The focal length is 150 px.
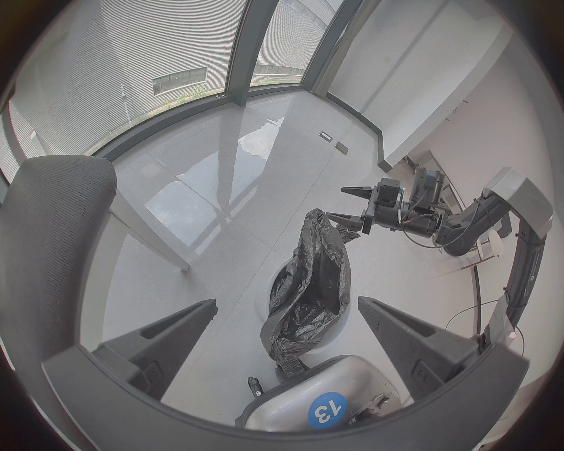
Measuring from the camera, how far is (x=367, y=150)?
4.543ft

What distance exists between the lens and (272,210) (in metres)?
0.652

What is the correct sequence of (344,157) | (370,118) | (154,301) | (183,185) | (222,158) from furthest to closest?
(370,118) > (344,157) > (222,158) > (183,185) > (154,301)

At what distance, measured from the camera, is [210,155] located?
0.661 meters

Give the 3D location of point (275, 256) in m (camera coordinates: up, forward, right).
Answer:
(-0.116, 0.570, -0.022)

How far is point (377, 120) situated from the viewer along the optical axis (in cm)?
172.9

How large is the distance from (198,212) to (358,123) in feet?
7.617

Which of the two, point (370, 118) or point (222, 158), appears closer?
point (222, 158)

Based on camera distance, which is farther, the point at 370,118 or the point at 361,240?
the point at 370,118

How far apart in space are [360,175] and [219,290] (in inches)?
46.51

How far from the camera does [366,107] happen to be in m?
1.684

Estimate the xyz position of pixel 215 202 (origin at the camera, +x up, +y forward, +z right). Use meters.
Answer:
(0.093, 0.574, -0.262)

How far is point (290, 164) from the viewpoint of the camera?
2.703ft

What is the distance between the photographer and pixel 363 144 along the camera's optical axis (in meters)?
1.412

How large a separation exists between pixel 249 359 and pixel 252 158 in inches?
33.82

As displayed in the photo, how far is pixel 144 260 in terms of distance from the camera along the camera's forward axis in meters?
0.392

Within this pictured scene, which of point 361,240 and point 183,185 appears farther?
point 361,240

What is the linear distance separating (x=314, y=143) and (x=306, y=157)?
0.232 m

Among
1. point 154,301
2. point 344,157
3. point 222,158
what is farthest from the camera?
point 344,157

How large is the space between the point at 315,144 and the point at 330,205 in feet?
1.815

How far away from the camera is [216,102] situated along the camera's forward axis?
0.812 metres

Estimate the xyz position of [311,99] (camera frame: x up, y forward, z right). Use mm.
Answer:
(1597, 1557, 385)

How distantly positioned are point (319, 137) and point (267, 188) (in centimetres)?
77.2
